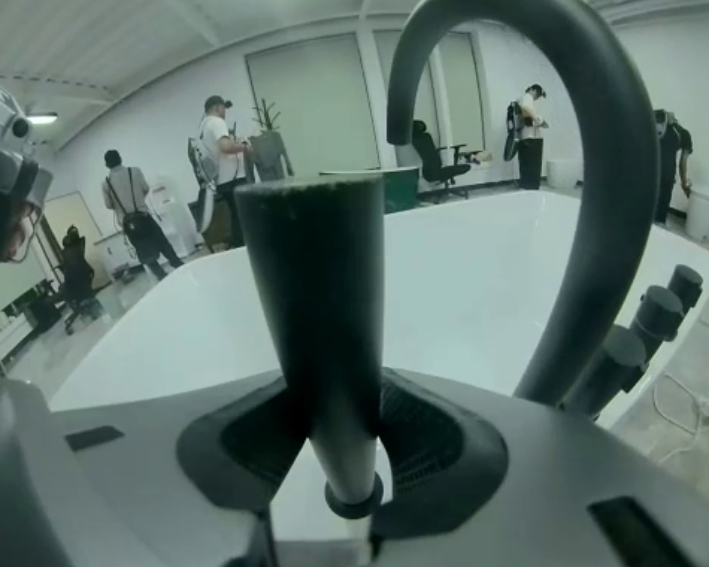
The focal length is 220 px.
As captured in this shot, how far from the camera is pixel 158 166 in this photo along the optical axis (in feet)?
7.37

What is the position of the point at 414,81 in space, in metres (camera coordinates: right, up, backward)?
(0.042, 0.137, -0.116)

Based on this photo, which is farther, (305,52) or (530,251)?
(305,52)

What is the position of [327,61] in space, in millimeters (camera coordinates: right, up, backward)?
(-320, 2676, -1980)

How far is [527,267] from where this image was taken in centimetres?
70.6

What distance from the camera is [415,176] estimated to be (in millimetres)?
2394

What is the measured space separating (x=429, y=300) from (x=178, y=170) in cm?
344.7

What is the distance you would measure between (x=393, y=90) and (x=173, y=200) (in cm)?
352.4

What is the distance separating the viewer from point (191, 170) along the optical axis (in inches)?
93.88

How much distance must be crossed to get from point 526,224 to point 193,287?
113.6 cm

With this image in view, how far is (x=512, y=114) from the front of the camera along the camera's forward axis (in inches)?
85.16

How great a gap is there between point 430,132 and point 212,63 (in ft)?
9.92

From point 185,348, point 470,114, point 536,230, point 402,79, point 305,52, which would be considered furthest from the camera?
point 470,114

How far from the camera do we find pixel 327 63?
199.1cm

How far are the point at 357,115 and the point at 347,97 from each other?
266 mm

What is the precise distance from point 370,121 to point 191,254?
3.06m

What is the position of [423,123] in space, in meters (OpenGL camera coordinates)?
(0.905, 2.047, -2.419)

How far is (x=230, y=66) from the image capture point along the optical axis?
5.876 ft

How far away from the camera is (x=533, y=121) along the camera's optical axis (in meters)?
2.02

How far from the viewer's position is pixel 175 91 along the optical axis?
1.79 meters

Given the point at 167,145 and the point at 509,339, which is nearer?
the point at 509,339

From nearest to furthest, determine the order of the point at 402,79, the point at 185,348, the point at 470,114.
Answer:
the point at 402,79 < the point at 185,348 < the point at 470,114
